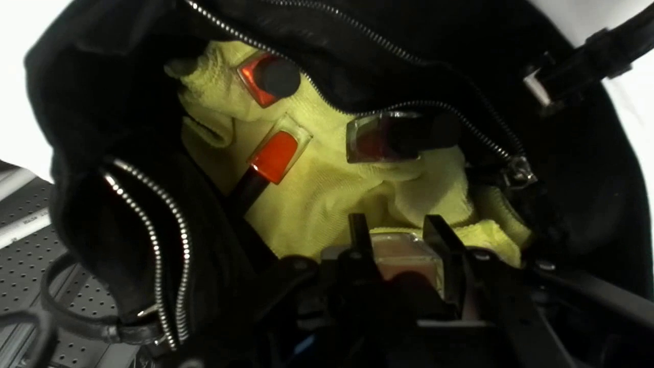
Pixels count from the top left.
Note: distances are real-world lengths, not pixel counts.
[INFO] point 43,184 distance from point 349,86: 94.9 centimetres
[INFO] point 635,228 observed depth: 15.2 centimetres
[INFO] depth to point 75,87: 12.2 centimetres
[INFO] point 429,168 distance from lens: 21.3 centimetres
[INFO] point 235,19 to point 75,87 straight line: 7.5 centimetres
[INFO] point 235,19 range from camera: 17.0 centimetres
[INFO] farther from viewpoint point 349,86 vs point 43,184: point 43,184
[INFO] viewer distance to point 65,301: 79.9 centimetres
